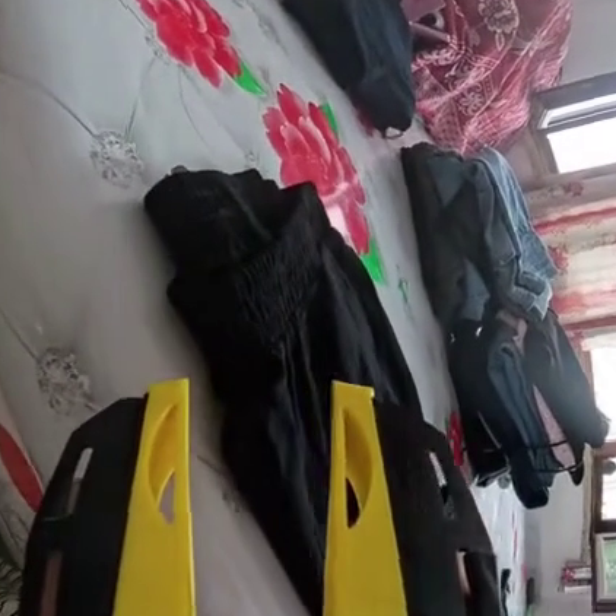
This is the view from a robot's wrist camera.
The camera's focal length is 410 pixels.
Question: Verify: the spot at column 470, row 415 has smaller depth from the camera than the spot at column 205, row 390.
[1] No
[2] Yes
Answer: 1

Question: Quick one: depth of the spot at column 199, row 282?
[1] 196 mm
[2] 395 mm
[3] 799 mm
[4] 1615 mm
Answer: 1

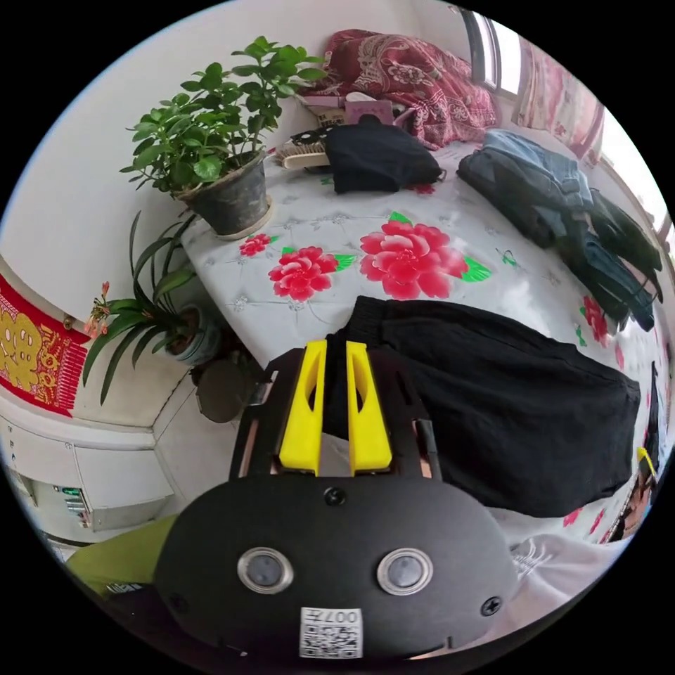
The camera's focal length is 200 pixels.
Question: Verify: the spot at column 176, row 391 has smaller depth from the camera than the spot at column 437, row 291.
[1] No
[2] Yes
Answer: 1

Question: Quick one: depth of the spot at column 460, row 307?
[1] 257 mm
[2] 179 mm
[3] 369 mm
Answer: 1

